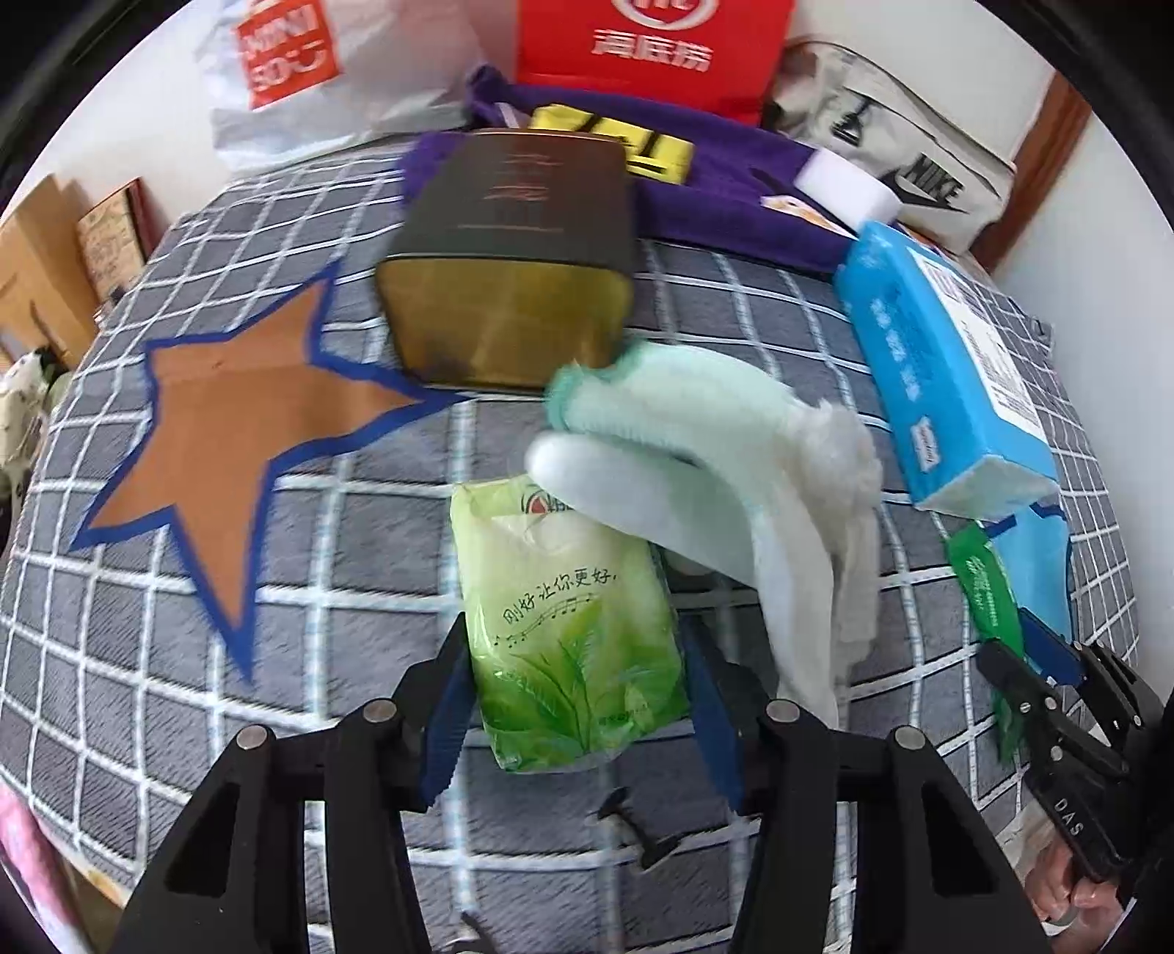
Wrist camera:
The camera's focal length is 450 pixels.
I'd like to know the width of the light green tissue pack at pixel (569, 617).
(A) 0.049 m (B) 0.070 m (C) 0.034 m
(A)
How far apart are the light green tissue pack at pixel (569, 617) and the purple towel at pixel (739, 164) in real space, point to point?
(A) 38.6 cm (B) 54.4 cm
(A)
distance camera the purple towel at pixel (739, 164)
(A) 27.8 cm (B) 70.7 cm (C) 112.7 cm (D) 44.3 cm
(A)
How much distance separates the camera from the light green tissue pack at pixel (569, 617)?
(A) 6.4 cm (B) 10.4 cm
(B)
